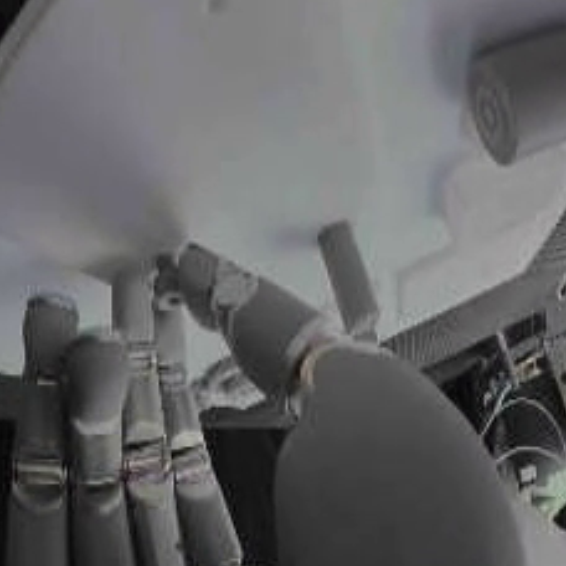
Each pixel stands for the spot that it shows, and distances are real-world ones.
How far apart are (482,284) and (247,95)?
0.335 m

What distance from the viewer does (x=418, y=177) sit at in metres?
0.159

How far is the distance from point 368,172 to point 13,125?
0.124m

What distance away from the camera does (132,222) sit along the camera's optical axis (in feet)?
0.354

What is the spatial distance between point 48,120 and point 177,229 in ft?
0.190

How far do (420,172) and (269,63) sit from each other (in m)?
0.099

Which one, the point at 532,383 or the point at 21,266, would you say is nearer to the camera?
the point at 21,266

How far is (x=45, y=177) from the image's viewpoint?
7.9 centimetres

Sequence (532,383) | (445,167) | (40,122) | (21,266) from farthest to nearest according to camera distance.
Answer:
(532,383), (445,167), (21,266), (40,122)

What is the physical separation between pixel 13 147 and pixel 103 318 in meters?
0.100

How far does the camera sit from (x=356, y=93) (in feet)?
0.346

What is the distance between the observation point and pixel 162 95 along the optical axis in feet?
0.263

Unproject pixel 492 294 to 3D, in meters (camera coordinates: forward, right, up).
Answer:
(0.401, 0.278, 0.001)

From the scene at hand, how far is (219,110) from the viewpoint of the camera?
0.298ft

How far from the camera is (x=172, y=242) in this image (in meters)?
0.124

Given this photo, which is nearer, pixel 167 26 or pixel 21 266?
pixel 167 26

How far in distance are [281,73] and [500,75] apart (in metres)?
0.073

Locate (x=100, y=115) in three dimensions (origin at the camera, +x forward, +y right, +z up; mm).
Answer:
(75, -45, 37)

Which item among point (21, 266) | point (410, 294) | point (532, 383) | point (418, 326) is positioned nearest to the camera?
point (21, 266)

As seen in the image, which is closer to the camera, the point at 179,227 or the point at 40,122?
the point at 40,122

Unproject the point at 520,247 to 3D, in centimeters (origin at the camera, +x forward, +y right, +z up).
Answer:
(27.9, 22.3, 3.8)

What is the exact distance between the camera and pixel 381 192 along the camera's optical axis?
0.159m

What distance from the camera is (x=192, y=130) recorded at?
0.302 ft
